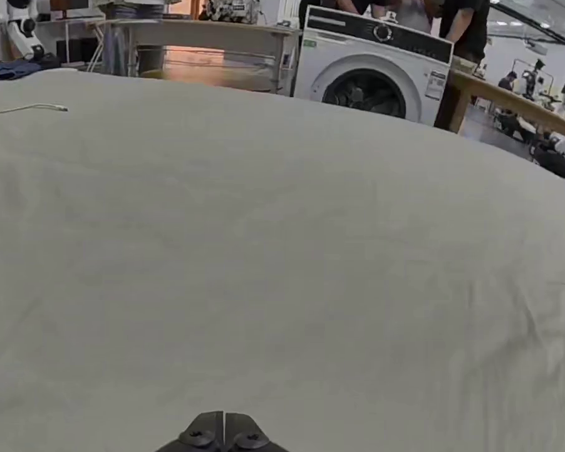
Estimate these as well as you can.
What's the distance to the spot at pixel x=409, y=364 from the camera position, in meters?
about 0.222 m

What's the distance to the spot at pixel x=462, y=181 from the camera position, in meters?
about 0.560 m

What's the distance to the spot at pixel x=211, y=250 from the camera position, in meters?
about 0.283 m

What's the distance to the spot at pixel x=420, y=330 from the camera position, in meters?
about 0.251 m

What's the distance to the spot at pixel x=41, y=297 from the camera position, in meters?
about 0.205 m

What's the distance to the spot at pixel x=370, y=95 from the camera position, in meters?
about 1.392 m

